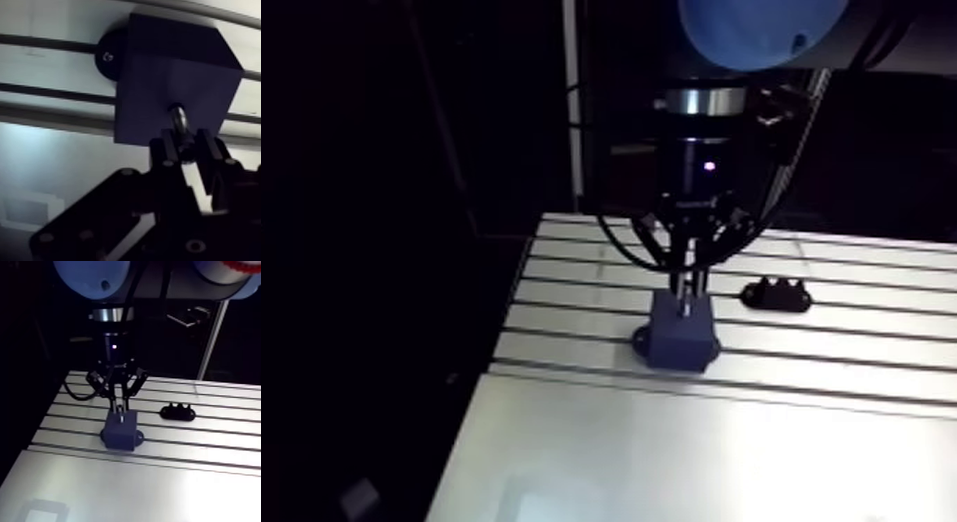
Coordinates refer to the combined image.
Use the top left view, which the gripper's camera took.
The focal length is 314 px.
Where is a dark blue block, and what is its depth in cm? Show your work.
Pixel: (169, 69)
Opposite edges: (119, 76), (233, 96)
Size in the image = √((233 − 119)² + (96 − 76)²) = 116 px
Physical size ≈ 7.7 cm
Distance from the camera = focal length × physical size / size in the image = 314 × 7.7 / 116 = 20.8 cm
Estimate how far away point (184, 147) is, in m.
0.171
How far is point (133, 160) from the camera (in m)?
0.324
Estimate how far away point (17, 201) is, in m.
0.363
